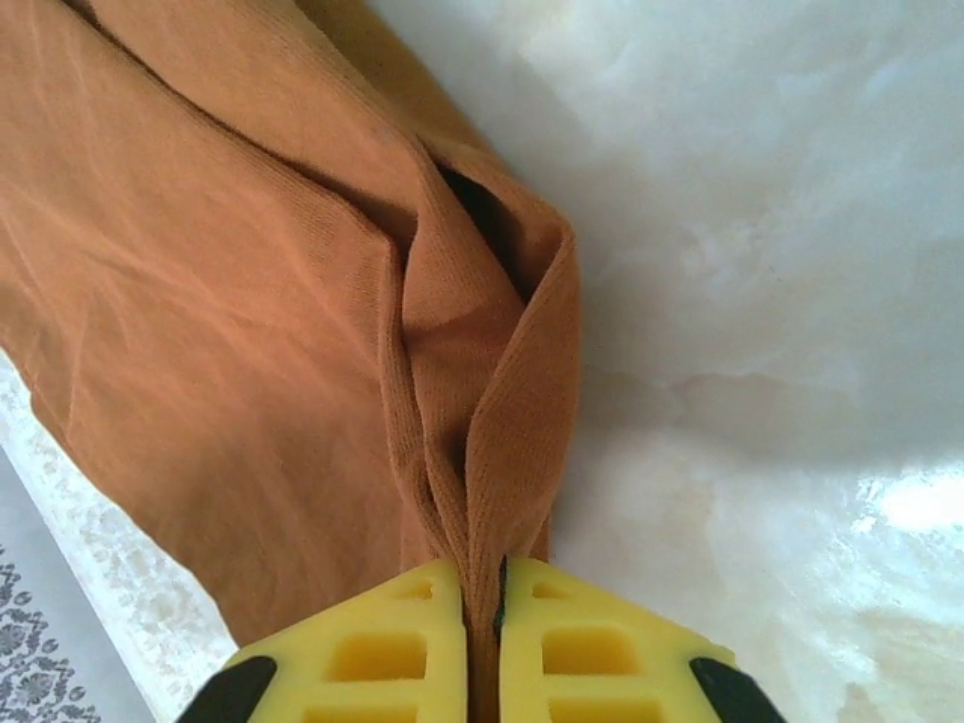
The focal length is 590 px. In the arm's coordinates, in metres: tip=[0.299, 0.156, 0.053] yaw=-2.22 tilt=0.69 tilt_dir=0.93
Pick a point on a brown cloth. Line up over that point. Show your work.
Brown cloth: pixel (289, 305)
Where the gripper would land: (616, 466)
Error right in the picture: about -0.087 m
Error up in the picture: about 0.020 m
Picture right, in the arm's axes = (cos(yaw), sin(yaw)) = (cos(-2.22), sin(-2.22)) = (-0.605, -0.797)
Picture up, in the arm's axes = (-sin(yaw), cos(yaw)) = (0.797, -0.605)
Move = error right * picture right + error up * picture up = -0.087 * (-0.605, -0.797) + 0.020 * (0.797, -0.605) = (0.069, 0.057) m
New position = tip + move = (0.299, 0.156) + (0.069, 0.057) = (0.368, 0.213) m
Distance to move = sqrt(0.069^2 + 0.057^2) = 0.089 m
Lined up before moving (within 0.02 m)? 0.089 >= 0.02, so no
